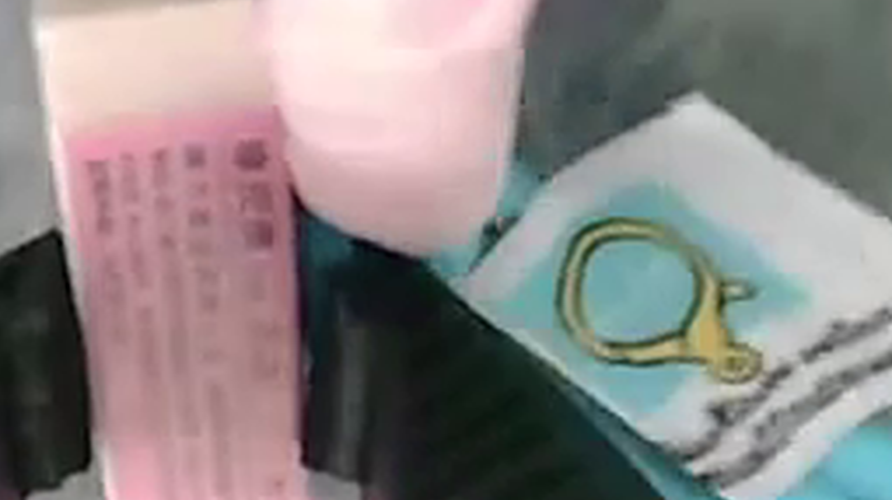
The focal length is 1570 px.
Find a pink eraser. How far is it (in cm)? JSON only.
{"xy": [166, 134], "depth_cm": 11.0}
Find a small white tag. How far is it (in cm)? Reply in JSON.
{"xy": [687, 274], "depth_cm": 12.4}
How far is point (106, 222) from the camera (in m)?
0.114
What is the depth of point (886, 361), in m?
0.126
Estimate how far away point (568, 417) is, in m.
0.108
